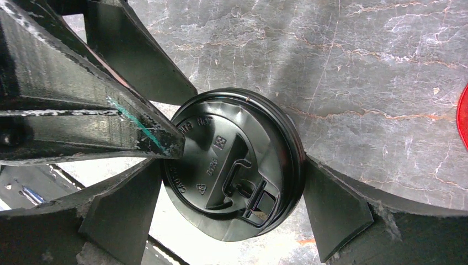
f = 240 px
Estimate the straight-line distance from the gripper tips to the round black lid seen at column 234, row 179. 23 millimeters.
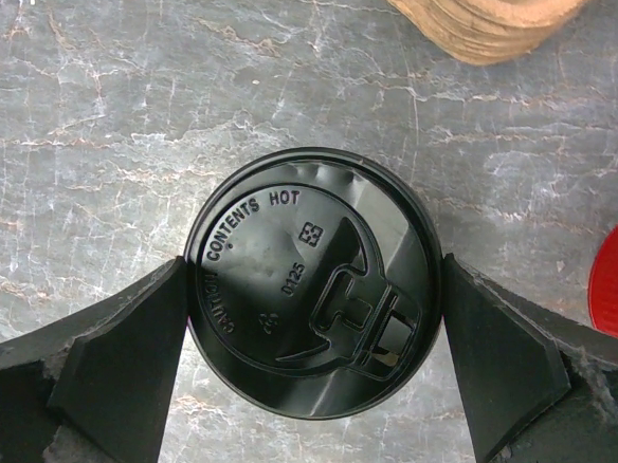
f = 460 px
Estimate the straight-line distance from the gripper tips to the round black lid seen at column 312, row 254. 9 millimeters.
